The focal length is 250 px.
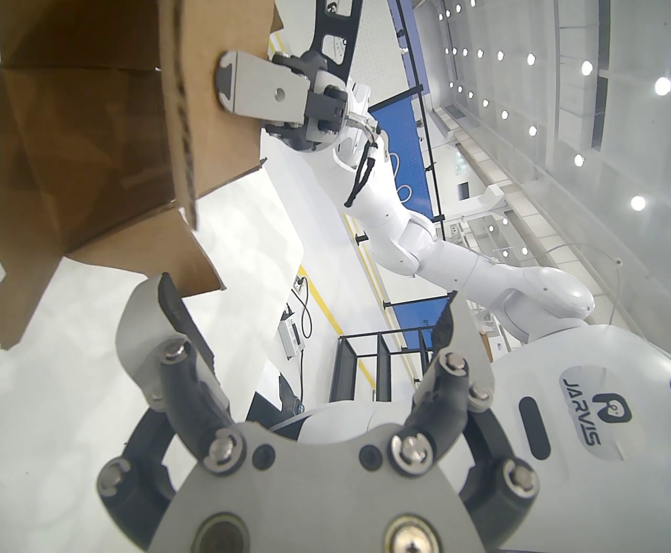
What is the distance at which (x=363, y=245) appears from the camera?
374.0cm

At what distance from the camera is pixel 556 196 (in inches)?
160.94

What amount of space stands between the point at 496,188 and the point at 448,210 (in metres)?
0.957

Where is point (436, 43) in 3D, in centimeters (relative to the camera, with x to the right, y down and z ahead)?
(244.6, -501.4, 494.7)

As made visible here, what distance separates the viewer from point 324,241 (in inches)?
101.18

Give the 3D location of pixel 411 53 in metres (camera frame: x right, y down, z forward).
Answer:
(0.812, -2.025, 2.115)

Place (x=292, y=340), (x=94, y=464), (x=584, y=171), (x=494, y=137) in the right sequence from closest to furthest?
(x=94, y=464)
(x=292, y=340)
(x=584, y=171)
(x=494, y=137)

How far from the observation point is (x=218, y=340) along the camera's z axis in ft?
1.281

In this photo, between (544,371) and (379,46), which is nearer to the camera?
(544,371)

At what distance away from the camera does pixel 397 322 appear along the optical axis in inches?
172.17

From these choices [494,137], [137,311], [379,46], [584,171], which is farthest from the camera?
[494,137]

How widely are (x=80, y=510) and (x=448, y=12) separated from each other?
7781mm

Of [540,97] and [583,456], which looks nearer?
[583,456]

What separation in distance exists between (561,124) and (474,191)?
1.849 meters

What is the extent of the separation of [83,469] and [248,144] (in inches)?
12.20

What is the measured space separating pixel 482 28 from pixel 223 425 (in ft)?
23.288

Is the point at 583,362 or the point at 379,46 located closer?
the point at 583,362

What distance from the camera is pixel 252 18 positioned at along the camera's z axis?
0.092 meters

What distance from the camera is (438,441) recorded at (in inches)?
2.40

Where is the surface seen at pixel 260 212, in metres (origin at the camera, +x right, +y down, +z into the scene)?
(-0.134, -0.154, 0.562)

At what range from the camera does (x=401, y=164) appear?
9.075 feet

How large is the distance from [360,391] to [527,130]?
545.8 cm

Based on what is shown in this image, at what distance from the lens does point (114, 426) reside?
0.781 ft
